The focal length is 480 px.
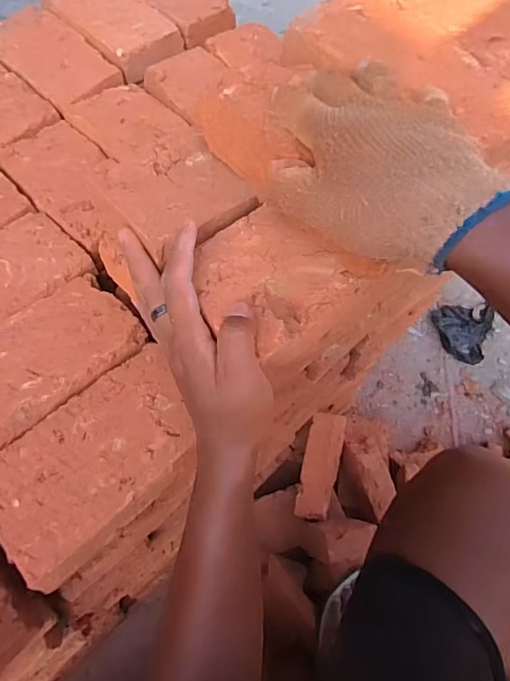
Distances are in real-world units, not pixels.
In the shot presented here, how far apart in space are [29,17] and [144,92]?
216 millimetres

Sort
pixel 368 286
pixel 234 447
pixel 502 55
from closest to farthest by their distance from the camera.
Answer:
pixel 234 447
pixel 368 286
pixel 502 55

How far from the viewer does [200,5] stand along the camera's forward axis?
64.4 centimetres

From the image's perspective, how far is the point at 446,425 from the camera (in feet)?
3.763

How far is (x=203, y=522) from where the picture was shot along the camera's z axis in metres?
0.344

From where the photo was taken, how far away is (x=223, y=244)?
351 mm

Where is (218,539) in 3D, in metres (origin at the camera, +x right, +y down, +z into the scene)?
(-0.026, 0.139, 0.346)

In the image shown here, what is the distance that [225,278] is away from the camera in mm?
338

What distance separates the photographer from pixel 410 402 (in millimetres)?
1174

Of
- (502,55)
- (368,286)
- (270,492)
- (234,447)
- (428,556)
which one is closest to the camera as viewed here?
(234,447)

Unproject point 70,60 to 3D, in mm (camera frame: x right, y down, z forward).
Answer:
(-241, -364, 598)

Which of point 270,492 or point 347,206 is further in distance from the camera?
point 270,492

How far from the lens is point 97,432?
1.270 ft

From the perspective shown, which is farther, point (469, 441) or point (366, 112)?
point (469, 441)

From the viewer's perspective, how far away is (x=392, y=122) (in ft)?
0.903

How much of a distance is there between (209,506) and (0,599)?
0.161 metres

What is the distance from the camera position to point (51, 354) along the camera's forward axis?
41.7cm

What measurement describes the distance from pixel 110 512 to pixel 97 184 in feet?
0.814

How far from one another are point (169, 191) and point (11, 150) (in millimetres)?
300

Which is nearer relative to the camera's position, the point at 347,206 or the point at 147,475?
the point at 347,206

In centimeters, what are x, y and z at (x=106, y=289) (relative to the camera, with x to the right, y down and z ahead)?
(-14.6, -5.1, 46.4)

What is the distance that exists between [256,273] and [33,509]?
236 millimetres

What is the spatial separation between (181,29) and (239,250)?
47.0 centimetres
